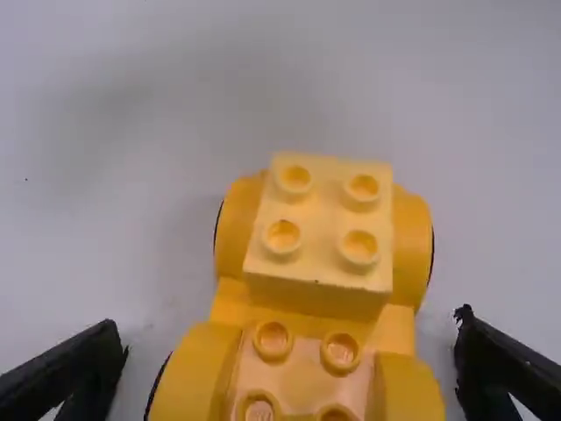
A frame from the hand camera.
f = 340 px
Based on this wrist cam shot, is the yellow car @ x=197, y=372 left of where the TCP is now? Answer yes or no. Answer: Yes
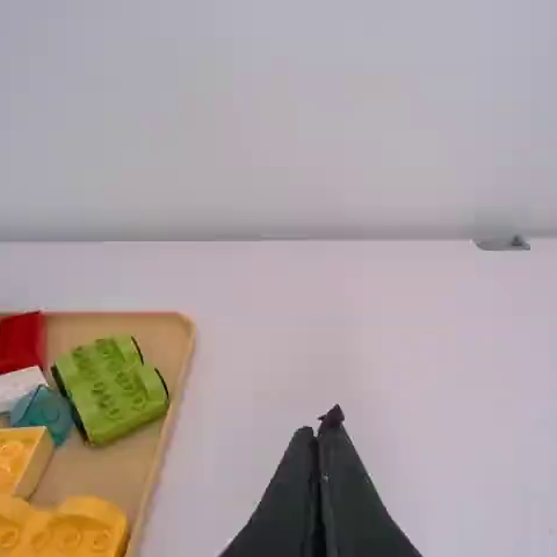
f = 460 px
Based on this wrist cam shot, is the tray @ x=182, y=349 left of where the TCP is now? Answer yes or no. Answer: Yes
